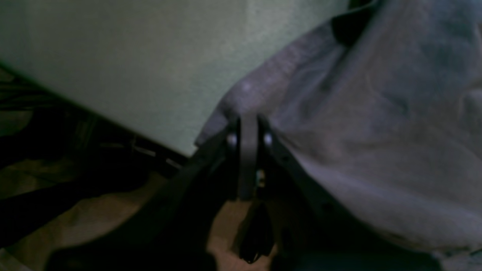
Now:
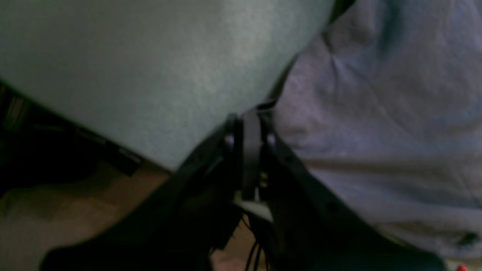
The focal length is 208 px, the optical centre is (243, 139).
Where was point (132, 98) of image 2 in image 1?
[183, 111]
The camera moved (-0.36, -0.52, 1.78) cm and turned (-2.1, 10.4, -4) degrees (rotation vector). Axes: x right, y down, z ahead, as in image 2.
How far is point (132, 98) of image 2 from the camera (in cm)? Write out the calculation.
In image 1: (183, 111)
Lens distortion: small
With the camera's turn undone = (183, 111) rotated by (2.1, -10.4, 4) degrees = (141, 95)
Disparity in x = 141 - 132 = 9 px, too small to triangulate
Depth by eye ≈ 10.2 cm
